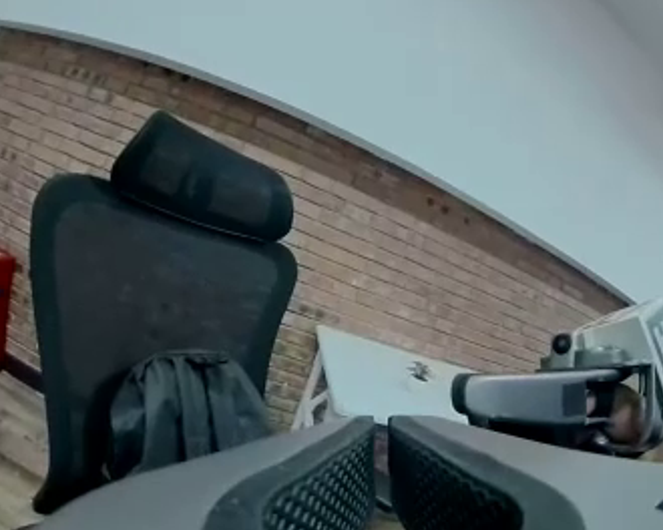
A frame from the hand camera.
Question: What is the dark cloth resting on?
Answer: The black office chair

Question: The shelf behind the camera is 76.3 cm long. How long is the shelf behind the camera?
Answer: 76.3 cm

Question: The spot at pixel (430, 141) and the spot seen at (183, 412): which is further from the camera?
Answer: the spot at pixel (430, 141)

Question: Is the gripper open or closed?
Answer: Nearly closed

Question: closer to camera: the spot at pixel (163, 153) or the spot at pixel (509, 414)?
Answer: the spot at pixel (509, 414)

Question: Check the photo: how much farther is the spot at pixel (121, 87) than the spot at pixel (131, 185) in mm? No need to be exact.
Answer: 549 mm

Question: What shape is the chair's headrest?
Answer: It is a wide, rounded rectangle.

